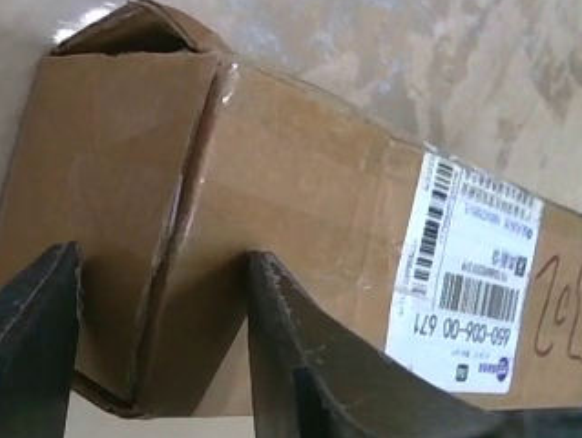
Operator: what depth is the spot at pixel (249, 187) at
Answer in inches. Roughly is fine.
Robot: Estimated at 6 in.
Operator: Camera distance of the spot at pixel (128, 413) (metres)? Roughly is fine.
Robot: Depth: 0.13 m.
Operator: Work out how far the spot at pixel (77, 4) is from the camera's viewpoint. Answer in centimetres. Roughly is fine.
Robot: 18 cm from the camera.
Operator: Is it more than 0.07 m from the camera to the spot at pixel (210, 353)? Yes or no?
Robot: yes
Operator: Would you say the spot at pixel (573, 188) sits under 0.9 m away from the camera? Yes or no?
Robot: yes
